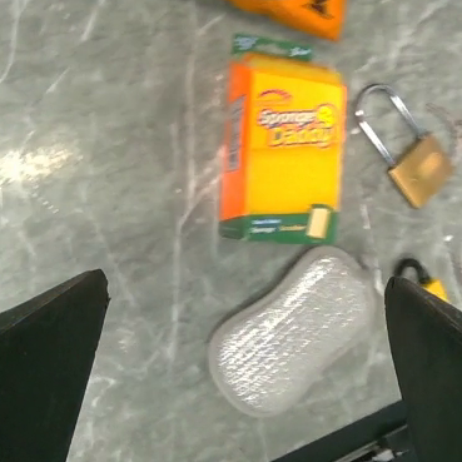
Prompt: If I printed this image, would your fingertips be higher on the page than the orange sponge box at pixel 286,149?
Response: No.

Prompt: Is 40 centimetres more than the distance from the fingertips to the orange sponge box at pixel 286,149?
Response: Yes.

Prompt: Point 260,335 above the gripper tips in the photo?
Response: No.

